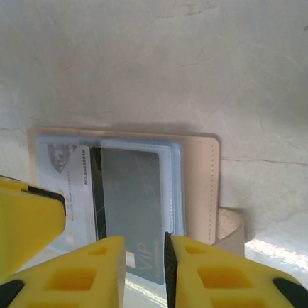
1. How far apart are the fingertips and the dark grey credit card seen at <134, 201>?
About 8.7cm.
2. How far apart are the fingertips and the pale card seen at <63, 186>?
About 13.4cm.
